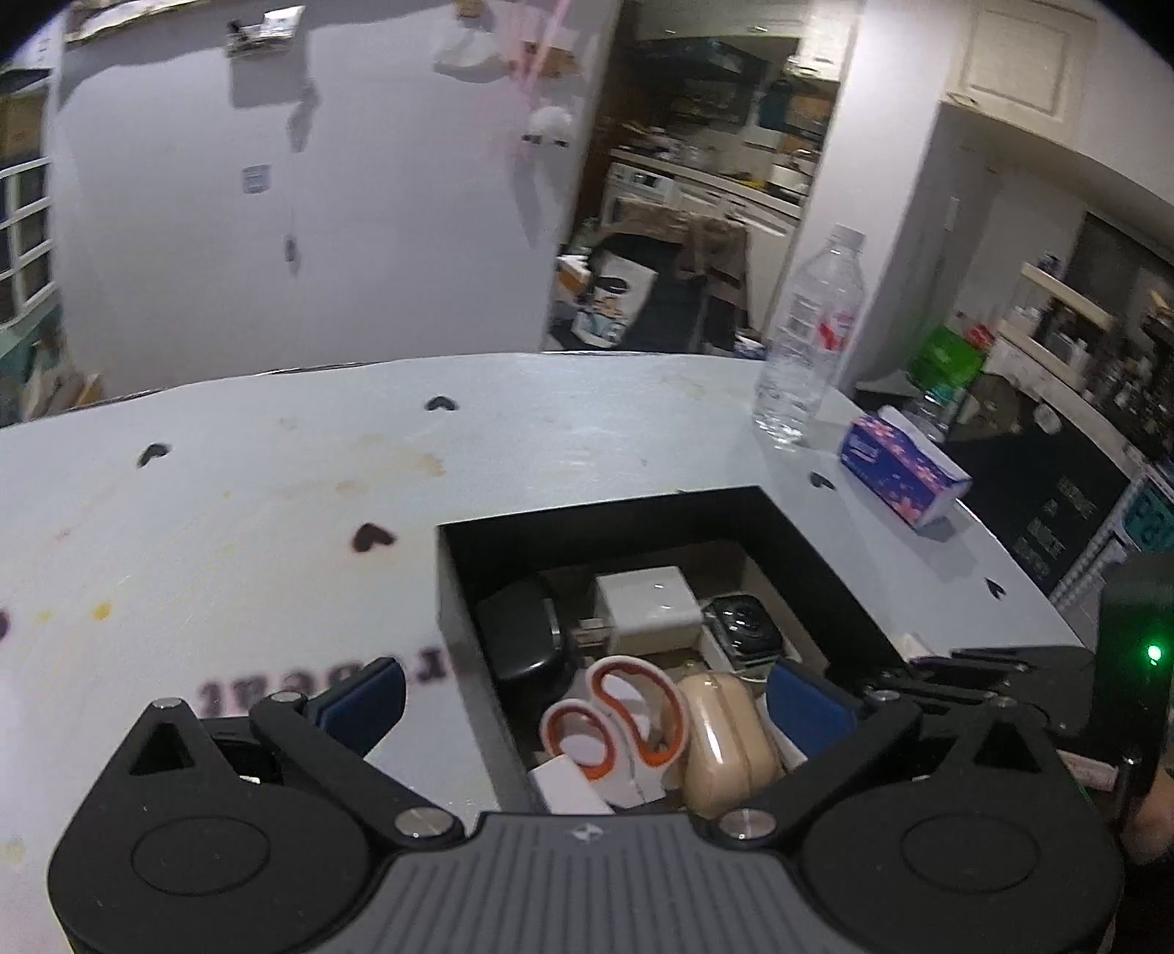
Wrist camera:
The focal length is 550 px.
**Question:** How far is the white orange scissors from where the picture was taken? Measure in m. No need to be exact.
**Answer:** 0.22 m.

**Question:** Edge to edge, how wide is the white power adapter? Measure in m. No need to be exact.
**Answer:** 0.06 m.

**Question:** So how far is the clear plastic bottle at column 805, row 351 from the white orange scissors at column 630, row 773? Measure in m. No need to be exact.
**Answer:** 0.41 m.

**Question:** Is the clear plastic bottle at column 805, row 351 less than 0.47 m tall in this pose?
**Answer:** Yep.

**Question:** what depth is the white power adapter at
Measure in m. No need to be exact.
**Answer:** 0.28 m.

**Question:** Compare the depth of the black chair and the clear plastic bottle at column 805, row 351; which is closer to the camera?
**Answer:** The clear plastic bottle.

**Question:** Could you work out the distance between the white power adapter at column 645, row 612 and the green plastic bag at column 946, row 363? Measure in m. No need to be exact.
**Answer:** 1.87 m.

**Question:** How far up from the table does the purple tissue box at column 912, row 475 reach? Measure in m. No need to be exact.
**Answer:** 0.06 m.

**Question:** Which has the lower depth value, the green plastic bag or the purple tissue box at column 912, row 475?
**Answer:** The purple tissue box.

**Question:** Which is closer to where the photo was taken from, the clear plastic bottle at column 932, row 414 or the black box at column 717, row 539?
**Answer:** The black box.

